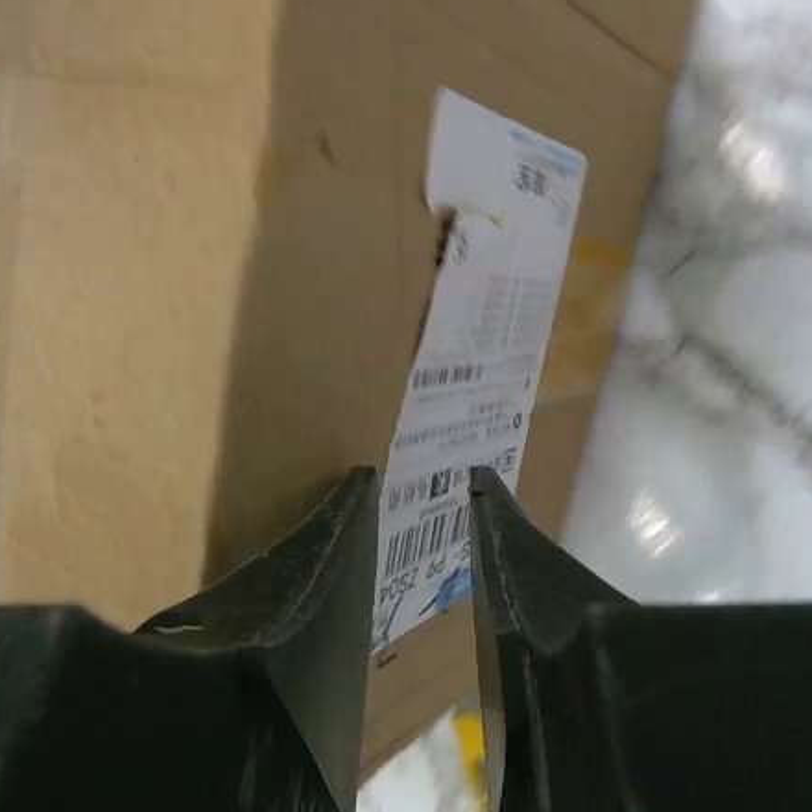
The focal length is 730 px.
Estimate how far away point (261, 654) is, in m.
0.063
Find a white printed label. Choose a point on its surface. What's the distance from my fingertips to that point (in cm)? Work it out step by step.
Where the fingertips would meet: at (423, 483), depth ≈ 14.9 cm
White printed label: at (477, 384), depth ≈ 17.9 cm
Forward = object depth - fingertip depth = 17.9 - 14.9 = 3.0 cm
Right of the fingertips ≈ 1.2 cm
Down from the fingertips ≈ -2.0 cm
Total distance = √(forward² + right² + down²) = √(3.0² + 1.2² + (-2.0)²) = 3.8 cm
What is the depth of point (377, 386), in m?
0.144
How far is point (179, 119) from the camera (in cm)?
10.9
